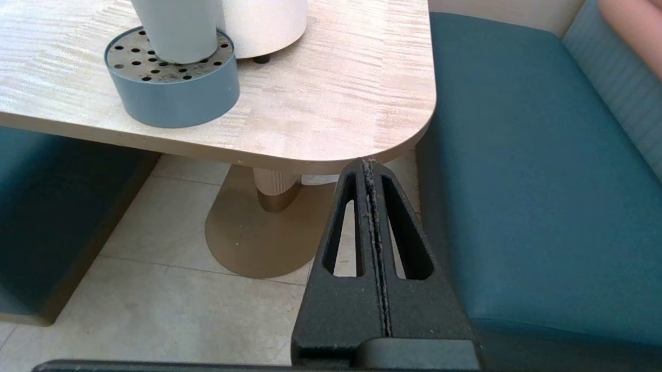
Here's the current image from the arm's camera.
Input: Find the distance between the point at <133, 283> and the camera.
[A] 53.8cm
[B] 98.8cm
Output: [B] 98.8cm
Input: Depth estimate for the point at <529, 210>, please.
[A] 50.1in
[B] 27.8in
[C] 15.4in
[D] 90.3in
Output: [B] 27.8in
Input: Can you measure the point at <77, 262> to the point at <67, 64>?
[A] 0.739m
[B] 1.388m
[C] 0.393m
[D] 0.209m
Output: [A] 0.739m
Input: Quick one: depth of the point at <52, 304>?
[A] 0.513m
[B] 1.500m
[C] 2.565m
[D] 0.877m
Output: [D] 0.877m
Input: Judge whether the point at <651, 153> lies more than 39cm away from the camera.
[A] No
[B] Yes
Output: [B] Yes
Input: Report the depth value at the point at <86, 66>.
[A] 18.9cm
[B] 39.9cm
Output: [B] 39.9cm
